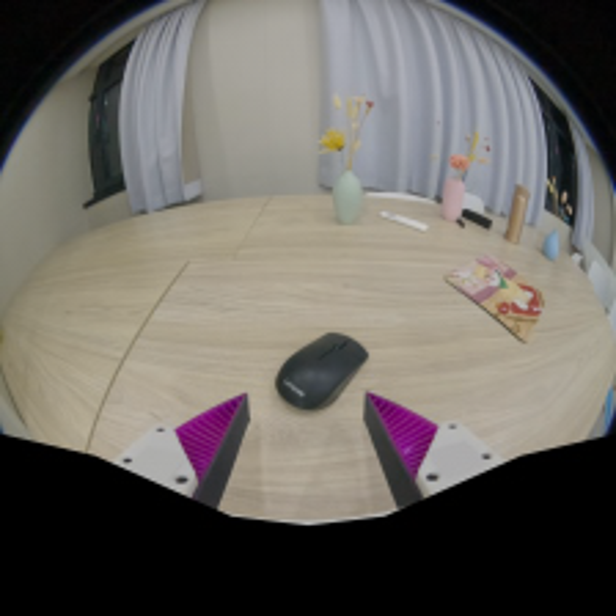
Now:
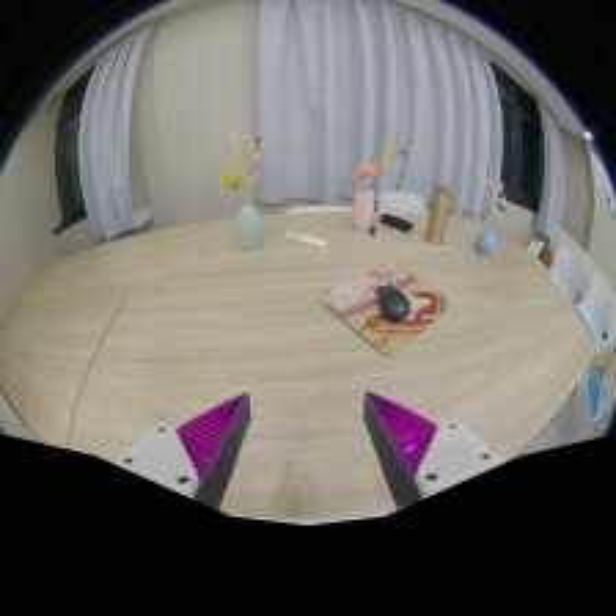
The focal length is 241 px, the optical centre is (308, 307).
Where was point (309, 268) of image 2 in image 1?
[421, 248]
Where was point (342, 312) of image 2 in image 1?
[475, 295]
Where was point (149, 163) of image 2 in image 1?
[203, 136]
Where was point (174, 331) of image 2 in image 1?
[276, 303]
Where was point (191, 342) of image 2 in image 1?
[307, 318]
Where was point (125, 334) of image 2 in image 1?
[190, 305]
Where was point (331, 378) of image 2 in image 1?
[490, 364]
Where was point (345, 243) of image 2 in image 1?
[441, 230]
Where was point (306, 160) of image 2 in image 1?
[376, 149]
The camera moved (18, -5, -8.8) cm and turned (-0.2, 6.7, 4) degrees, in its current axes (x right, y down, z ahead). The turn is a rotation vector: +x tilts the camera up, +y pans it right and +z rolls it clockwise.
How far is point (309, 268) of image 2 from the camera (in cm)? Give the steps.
In image 1: (421, 248)
Lens distortion: too large to triangulate
Depth by eye ≈ 59.6 cm
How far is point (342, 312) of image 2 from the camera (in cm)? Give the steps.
In image 1: (475, 295)
Lens distortion: too large to triangulate
Depth by eye ≈ 46.9 cm
